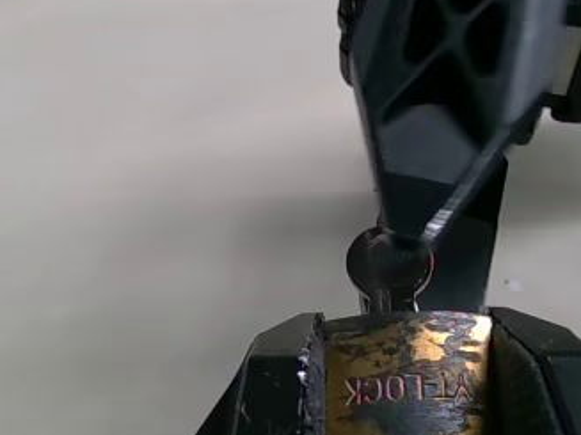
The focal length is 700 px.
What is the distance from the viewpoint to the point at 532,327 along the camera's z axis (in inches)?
3.37

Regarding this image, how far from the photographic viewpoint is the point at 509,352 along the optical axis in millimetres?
83

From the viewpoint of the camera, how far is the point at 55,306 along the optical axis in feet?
0.910

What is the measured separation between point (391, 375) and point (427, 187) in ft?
0.080

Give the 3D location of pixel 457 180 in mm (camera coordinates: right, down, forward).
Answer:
(21, -5, 89)

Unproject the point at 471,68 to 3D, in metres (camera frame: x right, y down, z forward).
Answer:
(0.023, -0.019, 0.089)

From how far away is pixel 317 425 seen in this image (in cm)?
7.8

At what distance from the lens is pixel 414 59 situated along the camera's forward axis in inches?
3.57

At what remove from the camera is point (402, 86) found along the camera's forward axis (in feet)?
0.294

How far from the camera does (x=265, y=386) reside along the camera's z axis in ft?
0.242

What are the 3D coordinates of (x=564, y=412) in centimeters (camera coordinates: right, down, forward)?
(2.7, 2.0, 6.6)

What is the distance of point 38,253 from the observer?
30.0cm

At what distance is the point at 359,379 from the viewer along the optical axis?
0.087m
